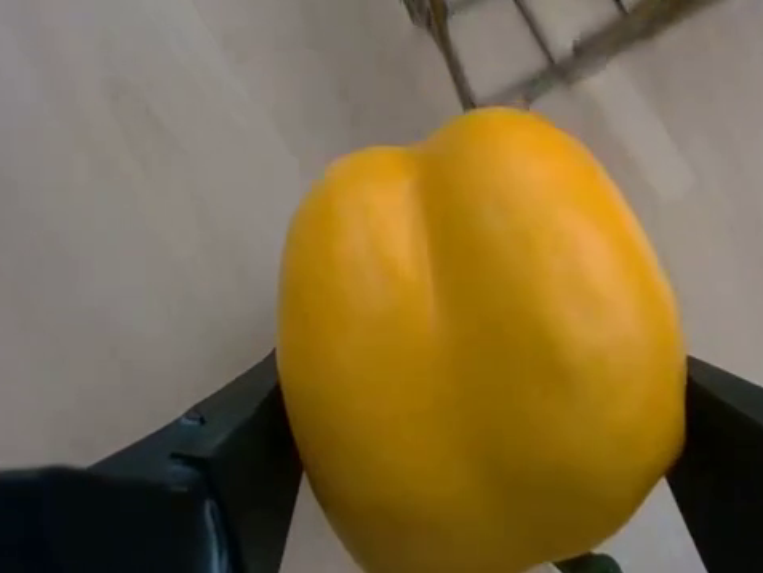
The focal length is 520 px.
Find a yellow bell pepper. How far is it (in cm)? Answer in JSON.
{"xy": [482, 357], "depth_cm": 6.8}
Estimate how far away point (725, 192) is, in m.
0.147
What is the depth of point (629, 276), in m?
0.071
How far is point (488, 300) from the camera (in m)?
0.068
